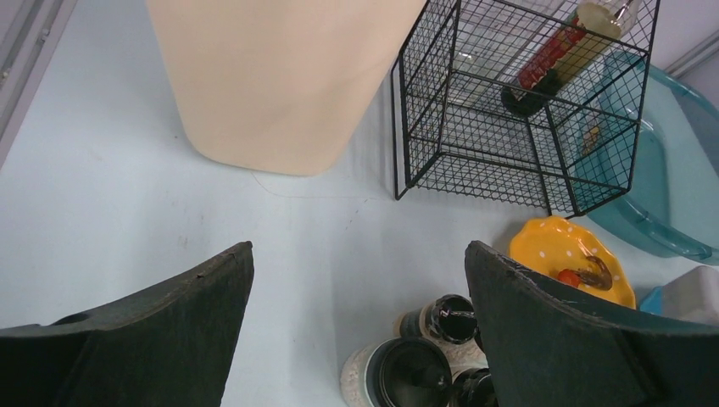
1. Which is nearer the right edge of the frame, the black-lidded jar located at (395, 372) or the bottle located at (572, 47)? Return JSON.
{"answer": "the bottle"}
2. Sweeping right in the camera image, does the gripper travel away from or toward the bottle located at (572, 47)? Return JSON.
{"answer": "toward"}
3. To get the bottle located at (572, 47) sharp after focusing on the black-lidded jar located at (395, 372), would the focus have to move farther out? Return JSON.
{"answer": "yes"}
